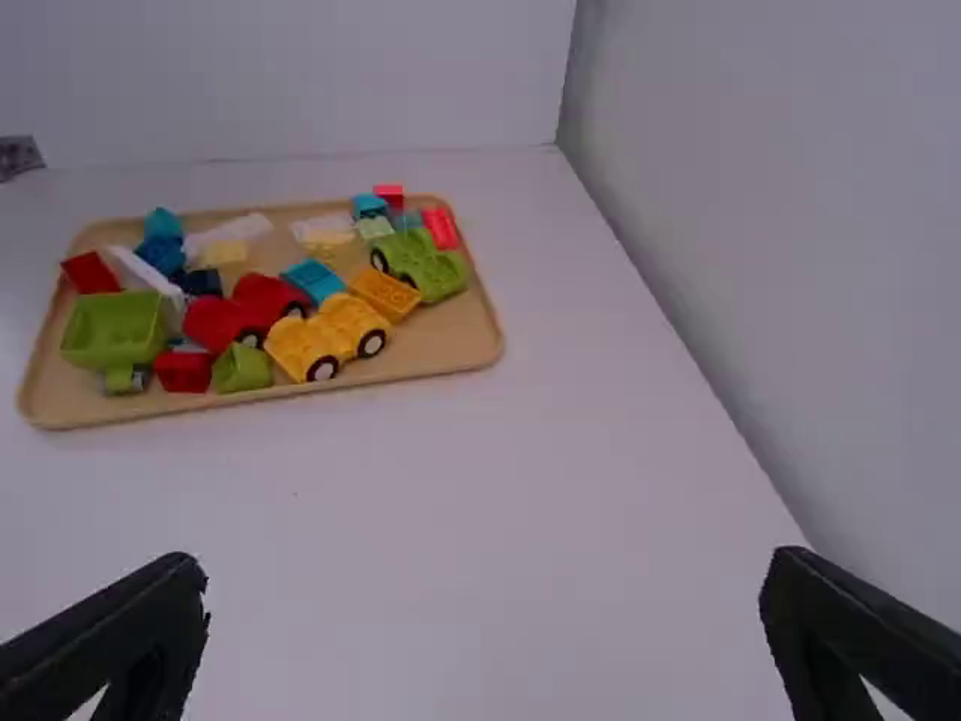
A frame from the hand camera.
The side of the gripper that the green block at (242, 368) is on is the left.
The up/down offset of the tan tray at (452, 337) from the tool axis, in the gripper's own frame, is 0.13m down.
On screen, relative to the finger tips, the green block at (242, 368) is higher.
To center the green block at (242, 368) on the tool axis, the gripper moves 0.19m left and 0.12m down.
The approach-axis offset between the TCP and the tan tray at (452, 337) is 0.42m.
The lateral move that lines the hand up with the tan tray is 0.03m left.
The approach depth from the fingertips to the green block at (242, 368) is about 0.33m.
